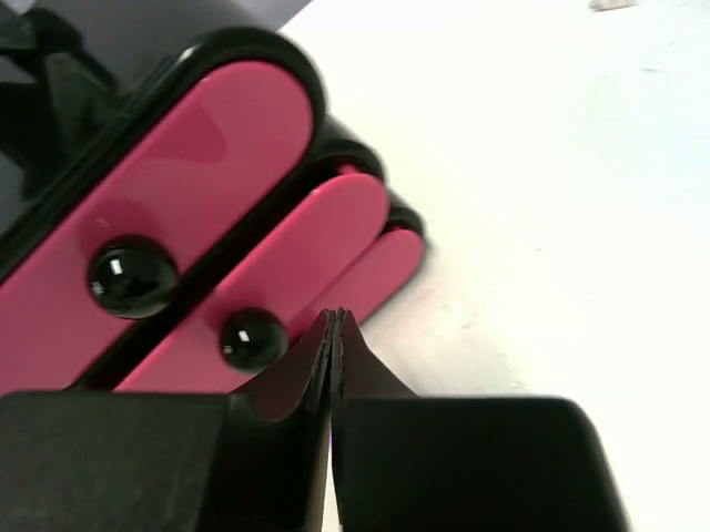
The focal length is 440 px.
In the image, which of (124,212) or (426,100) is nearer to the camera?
(124,212)

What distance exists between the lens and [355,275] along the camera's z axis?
0.772 ft

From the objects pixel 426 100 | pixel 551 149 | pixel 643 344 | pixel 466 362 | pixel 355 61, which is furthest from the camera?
pixel 355 61

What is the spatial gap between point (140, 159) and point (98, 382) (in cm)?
10.9

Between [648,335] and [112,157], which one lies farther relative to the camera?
[648,335]

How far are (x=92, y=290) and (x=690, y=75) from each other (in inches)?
12.56

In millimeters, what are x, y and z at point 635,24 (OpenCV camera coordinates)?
(177, -157, 272)

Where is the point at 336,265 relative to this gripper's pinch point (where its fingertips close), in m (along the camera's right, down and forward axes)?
(-0.003, -0.020, 0.067)

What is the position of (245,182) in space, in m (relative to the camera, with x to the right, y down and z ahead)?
(-0.043, -0.035, 0.169)

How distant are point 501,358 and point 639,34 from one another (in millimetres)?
221

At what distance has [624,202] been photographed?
0.234 m

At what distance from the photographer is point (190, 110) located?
0.462ft

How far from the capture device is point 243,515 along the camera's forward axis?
0.042m

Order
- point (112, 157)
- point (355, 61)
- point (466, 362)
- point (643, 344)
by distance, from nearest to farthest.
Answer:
point (112, 157)
point (643, 344)
point (466, 362)
point (355, 61)

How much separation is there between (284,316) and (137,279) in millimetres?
81

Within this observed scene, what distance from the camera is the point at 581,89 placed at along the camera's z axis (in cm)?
27.2

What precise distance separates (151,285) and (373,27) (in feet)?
1.130

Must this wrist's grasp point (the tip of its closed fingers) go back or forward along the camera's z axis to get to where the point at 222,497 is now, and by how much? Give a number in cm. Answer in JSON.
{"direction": "back", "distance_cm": 11.4}

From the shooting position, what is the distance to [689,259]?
20.9 centimetres

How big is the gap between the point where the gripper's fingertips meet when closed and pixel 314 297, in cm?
7.6

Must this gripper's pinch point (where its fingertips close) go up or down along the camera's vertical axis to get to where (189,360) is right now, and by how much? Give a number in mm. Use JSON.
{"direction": "down", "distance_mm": 25}

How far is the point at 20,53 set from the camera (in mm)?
205

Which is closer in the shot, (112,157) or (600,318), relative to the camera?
(112,157)

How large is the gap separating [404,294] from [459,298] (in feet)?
0.117

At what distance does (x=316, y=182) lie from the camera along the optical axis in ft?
0.609

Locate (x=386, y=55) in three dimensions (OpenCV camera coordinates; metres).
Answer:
(0.027, -0.186, 0.370)

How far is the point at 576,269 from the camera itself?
232mm
